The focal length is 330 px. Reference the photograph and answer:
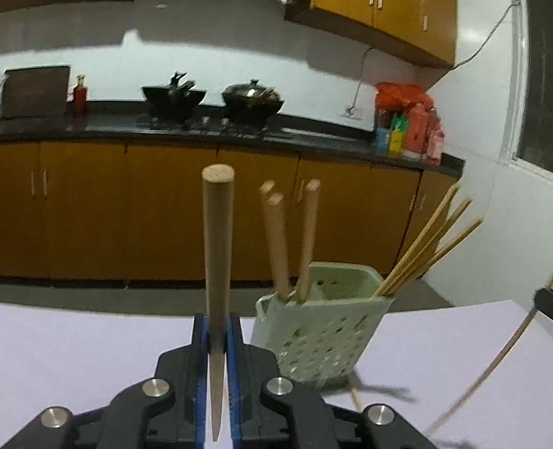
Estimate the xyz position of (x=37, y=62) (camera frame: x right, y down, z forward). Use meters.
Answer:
(-1.316, -0.988, 1.344)

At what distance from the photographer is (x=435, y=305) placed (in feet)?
6.334

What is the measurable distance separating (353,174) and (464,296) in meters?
1.138

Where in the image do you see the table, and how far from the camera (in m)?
(4, 375), 0.251 m

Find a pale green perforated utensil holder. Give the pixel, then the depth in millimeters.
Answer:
(317, 333), 314 millimeters

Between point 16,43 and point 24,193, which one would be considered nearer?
point 24,193

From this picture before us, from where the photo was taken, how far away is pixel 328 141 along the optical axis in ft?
5.884

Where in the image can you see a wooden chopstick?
(217, 258)

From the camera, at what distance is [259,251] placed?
1651 millimetres

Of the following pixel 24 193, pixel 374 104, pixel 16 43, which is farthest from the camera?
pixel 374 104

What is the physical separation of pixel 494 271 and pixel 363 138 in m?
1.279

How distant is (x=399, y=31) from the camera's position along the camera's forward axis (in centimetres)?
167.1

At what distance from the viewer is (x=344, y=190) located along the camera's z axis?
5.520 feet

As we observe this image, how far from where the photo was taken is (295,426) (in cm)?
6.4

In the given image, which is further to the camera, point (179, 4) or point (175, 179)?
point (179, 4)

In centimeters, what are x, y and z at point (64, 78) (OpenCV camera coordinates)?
(-114.2, -85.7, 142.5)

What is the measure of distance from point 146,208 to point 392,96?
176.3cm

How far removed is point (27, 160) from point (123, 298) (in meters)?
0.795

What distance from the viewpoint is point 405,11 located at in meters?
1.628

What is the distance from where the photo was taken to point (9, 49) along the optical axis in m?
1.234
